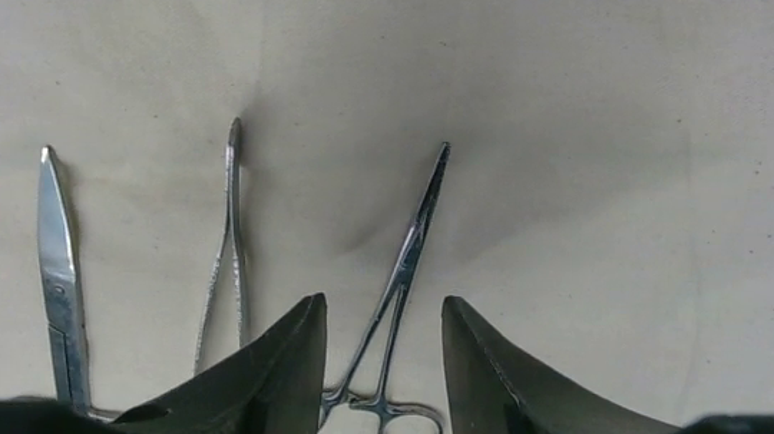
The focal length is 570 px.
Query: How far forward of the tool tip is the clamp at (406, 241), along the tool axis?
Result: Around 0.8 in
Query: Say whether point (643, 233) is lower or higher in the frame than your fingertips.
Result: Higher
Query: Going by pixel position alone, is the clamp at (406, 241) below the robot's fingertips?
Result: No
